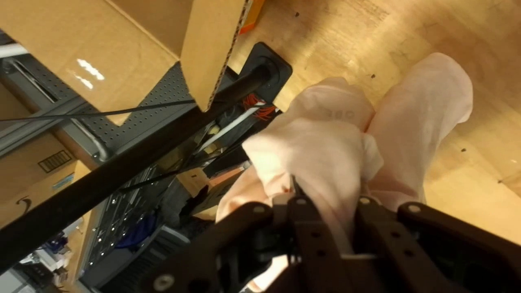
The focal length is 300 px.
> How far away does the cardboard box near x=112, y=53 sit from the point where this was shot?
By my estimate, the cardboard box near x=112, y=53 is 36.2 centimetres from the camera.
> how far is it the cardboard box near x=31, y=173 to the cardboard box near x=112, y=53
distance from the cardboard box near x=31, y=173 to the cardboard box near x=112, y=53 is roughly 64.7 centimetres
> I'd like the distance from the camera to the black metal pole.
The camera sees the black metal pole at a depth of 22.2 centimetres.
